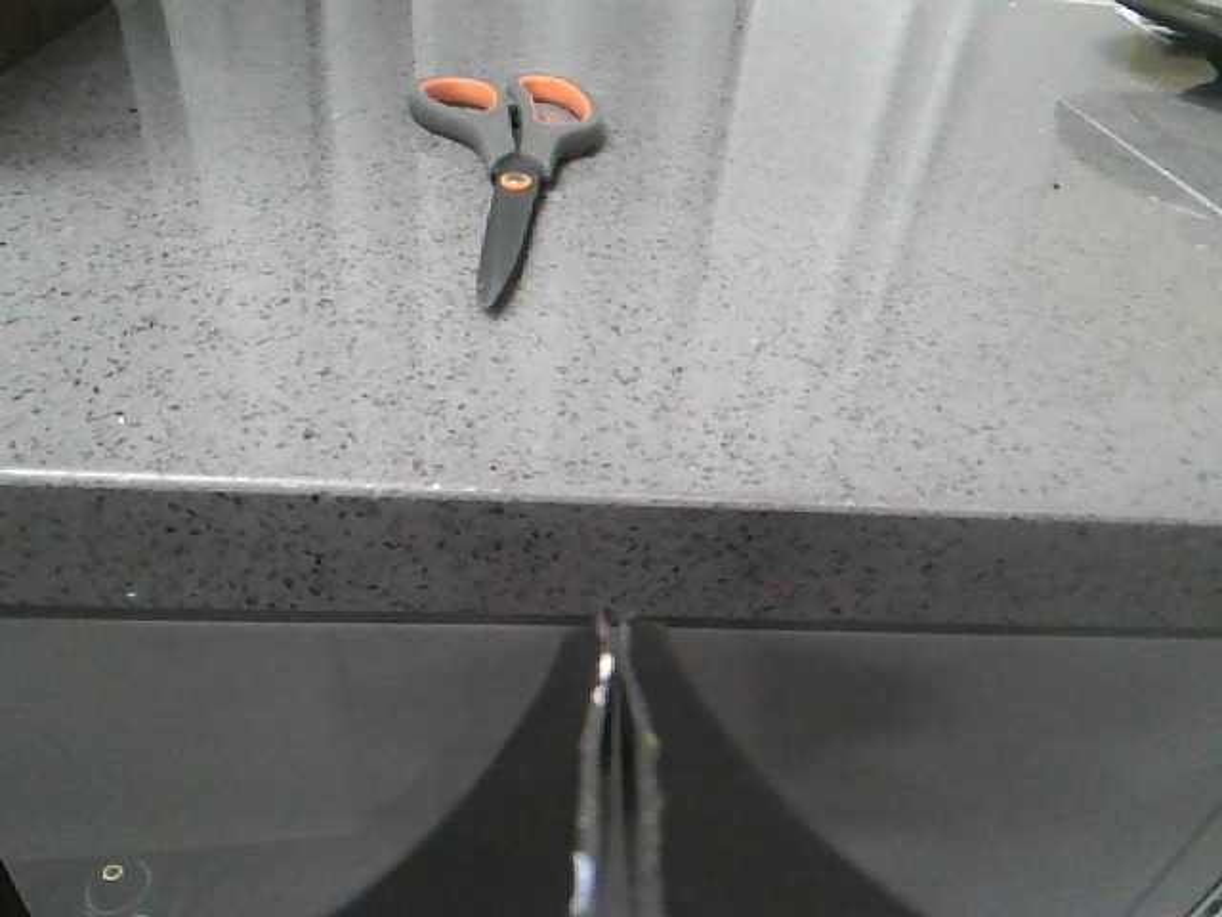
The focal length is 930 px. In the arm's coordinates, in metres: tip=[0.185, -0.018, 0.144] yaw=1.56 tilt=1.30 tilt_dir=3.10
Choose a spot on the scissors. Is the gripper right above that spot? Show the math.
Scissors: at (506, 125)
Spot straight below the gripper: (606, 873)
Gap right in the image ≈ -0.035 m
Gap up in the image ≈ 0.293 m
Image right, in the arm's axes = (cos(yaw), sin(yaw)) = (cos(1.56), sin(1.56)) = (0.011, 1.000)
Image up, in the arm's axes = (-sin(yaw), cos(yaw)) = (-1.000, 0.011)
Move = gap right × image right + gap up × image up = -0.035 × (0.011, 1.000) + 0.293 × (-1.000, 0.011) = (-0.293, -0.032) m
Goal = tip + move = (0.185, -0.018) + (-0.293, -0.032) = (-0.108, -0.050) m
Distance to move = √((-0.293)² + (-0.032)²) = 0.295 m
Lined up (within 0.02 m)? 0.295 ≥ 0.02, so no
